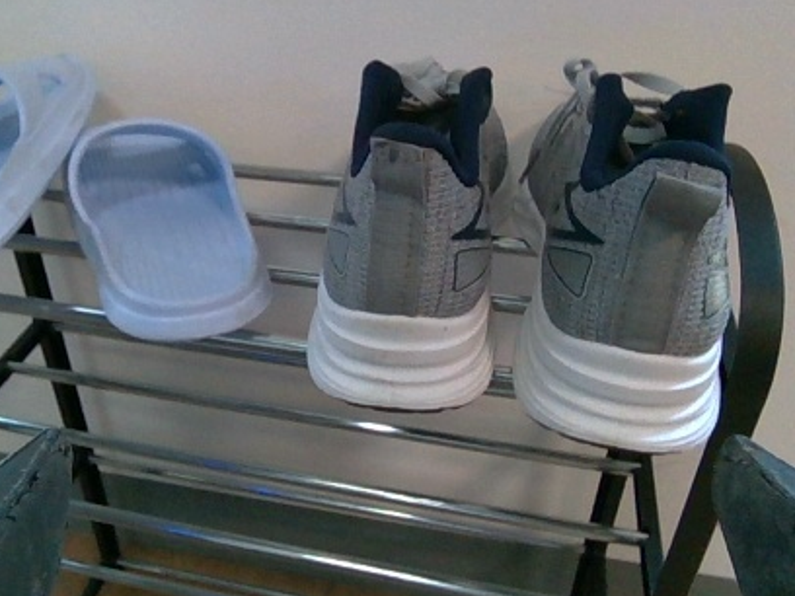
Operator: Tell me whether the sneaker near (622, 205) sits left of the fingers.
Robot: No
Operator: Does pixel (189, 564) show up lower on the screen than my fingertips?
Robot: Yes
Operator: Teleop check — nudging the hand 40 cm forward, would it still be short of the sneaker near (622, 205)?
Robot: No
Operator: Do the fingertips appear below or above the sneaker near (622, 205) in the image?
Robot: Below
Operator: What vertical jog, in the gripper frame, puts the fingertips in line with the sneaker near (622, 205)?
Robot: Down: 4.4 cm
